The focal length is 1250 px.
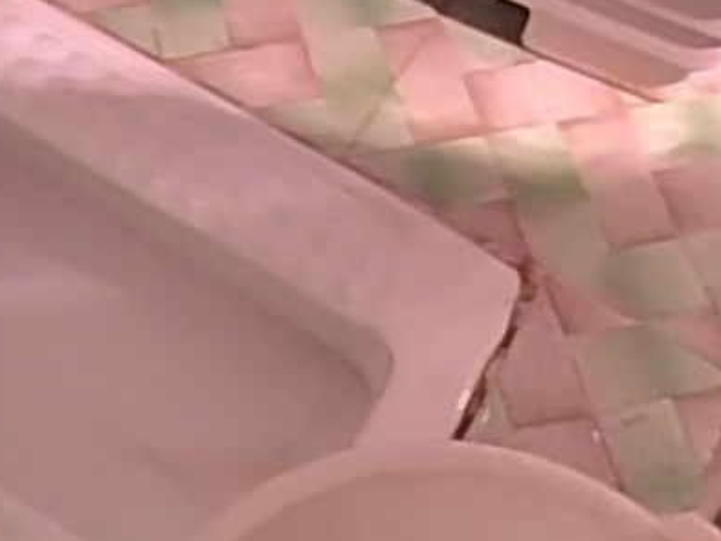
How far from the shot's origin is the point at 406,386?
0.80m

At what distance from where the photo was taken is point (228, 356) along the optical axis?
2.855 feet

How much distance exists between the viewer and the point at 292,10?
906 mm

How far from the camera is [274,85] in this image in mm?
876

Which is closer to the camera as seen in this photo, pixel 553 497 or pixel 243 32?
pixel 553 497

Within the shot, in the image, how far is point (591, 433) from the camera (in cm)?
80.4

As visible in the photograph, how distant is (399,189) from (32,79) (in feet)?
0.89

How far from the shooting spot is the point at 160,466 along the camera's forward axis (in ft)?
2.81

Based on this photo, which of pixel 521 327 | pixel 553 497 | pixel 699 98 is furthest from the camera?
pixel 699 98

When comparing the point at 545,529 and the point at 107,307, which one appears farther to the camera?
the point at 107,307

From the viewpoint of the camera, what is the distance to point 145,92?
2.832ft

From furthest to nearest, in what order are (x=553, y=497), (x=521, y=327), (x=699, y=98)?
(x=699, y=98) → (x=521, y=327) → (x=553, y=497)

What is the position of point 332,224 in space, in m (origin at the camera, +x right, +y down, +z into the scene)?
(-0.019, -0.031, 0.841)

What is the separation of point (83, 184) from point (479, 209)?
0.27m

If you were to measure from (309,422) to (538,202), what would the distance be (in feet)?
0.72

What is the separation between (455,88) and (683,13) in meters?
0.17

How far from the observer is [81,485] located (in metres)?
0.84

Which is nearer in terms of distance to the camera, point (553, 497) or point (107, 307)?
point (553, 497)

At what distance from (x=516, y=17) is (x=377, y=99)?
11.4 centimetres

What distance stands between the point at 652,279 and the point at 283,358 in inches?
9.97

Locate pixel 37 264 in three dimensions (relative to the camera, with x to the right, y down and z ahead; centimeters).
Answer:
(-23.7, -0.4, 89.7)

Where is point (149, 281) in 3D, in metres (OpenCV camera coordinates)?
(-0.147, 0.008, 0.863)

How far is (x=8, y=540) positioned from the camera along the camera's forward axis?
0.72 metres
